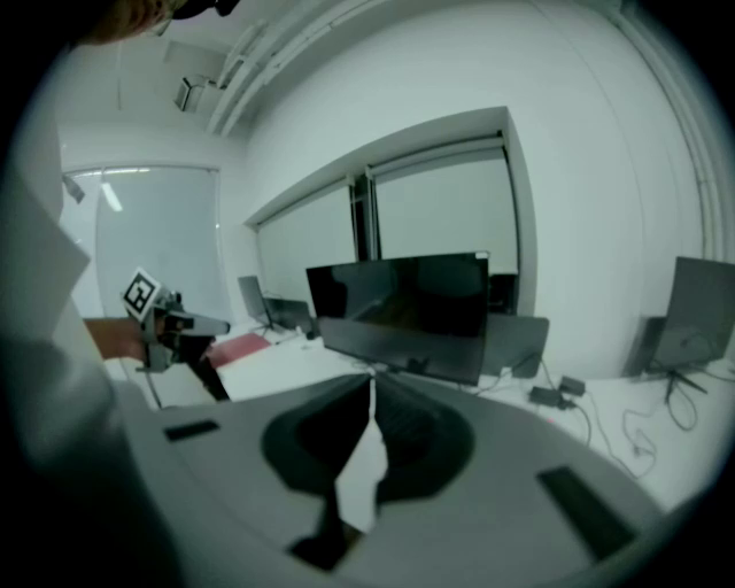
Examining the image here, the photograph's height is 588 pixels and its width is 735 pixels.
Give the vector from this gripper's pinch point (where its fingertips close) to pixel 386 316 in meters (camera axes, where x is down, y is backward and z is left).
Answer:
(0.022, -0.400, -0.050)

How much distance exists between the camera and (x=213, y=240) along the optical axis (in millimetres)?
1317

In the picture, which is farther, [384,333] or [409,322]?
[384,333]

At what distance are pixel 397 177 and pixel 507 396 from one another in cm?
108.9

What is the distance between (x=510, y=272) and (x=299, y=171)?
1328mm

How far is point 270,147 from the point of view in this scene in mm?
1112

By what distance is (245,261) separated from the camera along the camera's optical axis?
158.9cm

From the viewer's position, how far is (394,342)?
51.8 centimetres

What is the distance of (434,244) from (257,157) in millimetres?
1829

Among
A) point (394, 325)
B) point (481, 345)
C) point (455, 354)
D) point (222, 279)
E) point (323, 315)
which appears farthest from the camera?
point (222, 279)

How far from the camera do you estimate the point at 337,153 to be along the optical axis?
2.507 ft

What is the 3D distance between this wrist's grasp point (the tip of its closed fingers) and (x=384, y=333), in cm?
43.3

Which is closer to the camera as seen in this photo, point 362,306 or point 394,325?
point 394,325

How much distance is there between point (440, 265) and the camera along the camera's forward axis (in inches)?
15.06

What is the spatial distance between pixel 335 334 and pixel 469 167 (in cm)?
96.7

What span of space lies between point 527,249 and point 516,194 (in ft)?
0.85

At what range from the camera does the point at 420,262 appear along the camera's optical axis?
15.98 inches

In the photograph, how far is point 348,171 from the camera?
91.2 cm

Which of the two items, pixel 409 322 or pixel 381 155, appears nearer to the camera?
pixel 409 322

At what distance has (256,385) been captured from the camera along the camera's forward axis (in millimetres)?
627

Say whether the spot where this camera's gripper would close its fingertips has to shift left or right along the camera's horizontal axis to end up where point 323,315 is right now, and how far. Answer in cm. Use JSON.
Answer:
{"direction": "left", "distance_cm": 18.8}

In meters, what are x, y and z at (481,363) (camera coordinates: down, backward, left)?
(0.188, -0.384, -0.284)

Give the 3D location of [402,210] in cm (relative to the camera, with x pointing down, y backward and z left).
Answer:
(-42.7, -86.2, -16.3)

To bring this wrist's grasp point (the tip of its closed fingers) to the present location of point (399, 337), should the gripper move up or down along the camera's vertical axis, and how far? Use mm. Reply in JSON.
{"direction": "down", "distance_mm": 85}

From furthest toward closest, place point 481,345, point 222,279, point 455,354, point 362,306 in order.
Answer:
point 222,279 > point 362,306 > point 455,354 > point 481,345

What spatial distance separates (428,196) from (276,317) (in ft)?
4.63

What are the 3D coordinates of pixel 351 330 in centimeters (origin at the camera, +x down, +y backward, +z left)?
(14.1, -60.8, 7.1)
